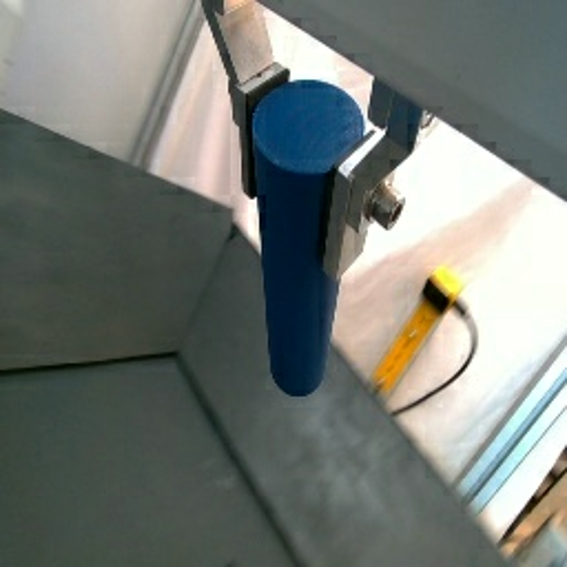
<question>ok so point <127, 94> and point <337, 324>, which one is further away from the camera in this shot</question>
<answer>point <127, 94></answer>
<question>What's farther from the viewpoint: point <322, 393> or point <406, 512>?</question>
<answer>point <322, 393></answer>
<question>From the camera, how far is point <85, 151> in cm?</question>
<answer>43.4</answer>
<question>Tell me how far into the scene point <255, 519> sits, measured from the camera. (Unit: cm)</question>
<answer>44.3</answer>
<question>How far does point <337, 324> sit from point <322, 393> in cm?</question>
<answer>14.6</answer>
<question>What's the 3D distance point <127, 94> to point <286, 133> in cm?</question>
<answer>90.2</answer>
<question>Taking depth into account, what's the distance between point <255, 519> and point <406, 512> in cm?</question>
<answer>19.9</answer>
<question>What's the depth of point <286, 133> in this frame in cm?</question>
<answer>12.0</answer>
